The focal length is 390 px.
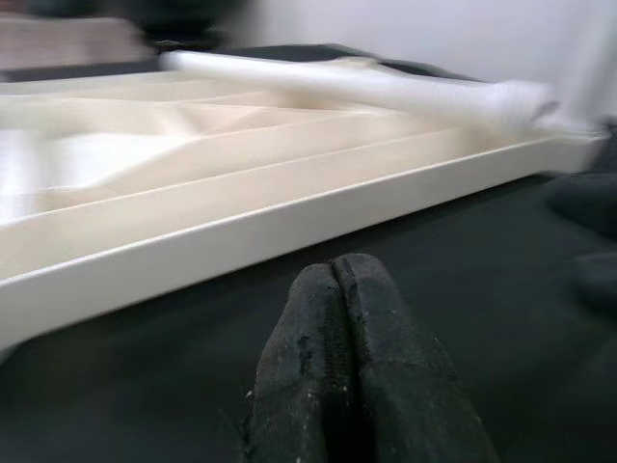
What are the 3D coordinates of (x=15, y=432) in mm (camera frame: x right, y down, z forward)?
(-100, 68, 132)

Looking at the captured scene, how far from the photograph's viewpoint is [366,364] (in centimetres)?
6.1

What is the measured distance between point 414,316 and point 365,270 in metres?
0.016

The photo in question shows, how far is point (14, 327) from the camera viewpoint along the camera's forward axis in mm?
145

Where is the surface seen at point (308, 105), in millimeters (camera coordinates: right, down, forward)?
(-2, -126, 395)

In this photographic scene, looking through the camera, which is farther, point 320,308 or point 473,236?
point 473,236

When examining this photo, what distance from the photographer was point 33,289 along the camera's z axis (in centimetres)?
14.0

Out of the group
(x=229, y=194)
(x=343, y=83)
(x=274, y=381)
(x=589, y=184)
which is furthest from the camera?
(x=343, y=83)

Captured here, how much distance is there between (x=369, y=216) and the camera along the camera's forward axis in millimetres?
218

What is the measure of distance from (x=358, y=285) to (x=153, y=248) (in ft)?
0.368

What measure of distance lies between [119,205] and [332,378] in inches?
5.77

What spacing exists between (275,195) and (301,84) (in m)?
0.214

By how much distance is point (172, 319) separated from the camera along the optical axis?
0.569 feet

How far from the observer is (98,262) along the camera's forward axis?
148 mm

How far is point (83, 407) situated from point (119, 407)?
0.041ft

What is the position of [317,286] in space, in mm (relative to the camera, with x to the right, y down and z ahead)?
(1, 11, 78)

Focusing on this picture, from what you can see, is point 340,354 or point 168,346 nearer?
point 340,354

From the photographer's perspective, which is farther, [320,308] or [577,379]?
[577,379]

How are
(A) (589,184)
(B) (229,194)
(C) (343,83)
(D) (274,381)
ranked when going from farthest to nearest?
1. (C) (343,83)
2. (B) (229,194)
3. (A) (589,184)
4. (D) (274,381)

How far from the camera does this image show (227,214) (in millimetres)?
194

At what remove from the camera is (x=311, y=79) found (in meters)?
0.378

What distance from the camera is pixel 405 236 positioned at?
0.232 m

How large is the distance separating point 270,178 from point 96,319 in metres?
0.105
